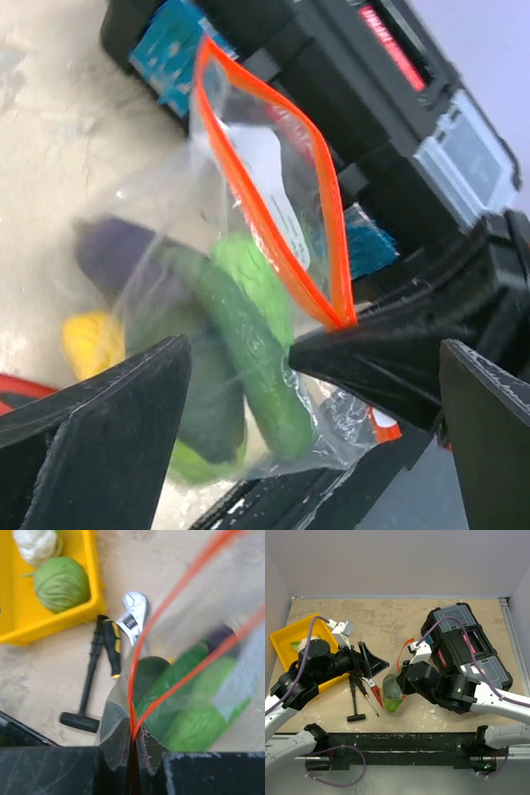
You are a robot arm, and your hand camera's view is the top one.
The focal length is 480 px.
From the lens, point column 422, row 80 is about 17.0 inches away.
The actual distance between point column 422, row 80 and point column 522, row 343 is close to 13.0 inches.
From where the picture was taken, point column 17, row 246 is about 16.2 inches away.
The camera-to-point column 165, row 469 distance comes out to 5.1 inches.
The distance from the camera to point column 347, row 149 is 15.9 inches.
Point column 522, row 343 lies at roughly 7.0 inches from the camera.
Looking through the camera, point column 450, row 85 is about 17.7 inches away.
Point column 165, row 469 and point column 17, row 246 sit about 13.1 inches from each other.
